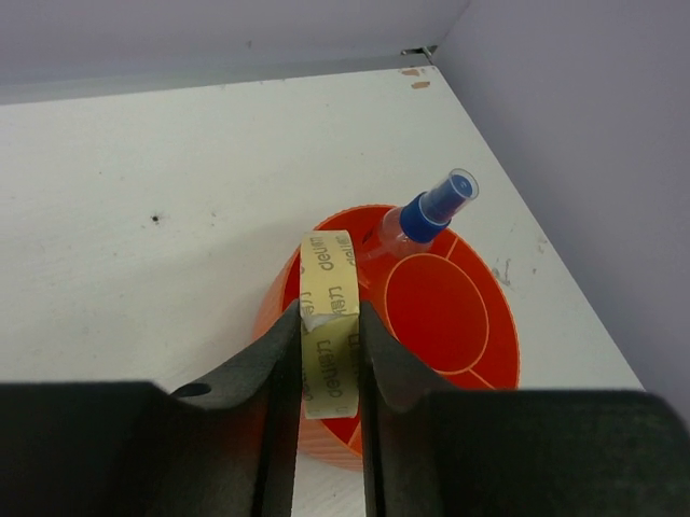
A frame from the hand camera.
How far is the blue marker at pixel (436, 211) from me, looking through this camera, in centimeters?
About 20.4 centimeters.
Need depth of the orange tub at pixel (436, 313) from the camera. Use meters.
Looks like 0.233 meters.
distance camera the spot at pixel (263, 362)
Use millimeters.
Roughly 93 millimeters from the viewpoint.
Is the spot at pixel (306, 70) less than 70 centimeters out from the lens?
yep
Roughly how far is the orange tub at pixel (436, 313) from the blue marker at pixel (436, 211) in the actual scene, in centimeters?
Looks like 6.1 centimeters.
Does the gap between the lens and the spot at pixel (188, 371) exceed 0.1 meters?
yep
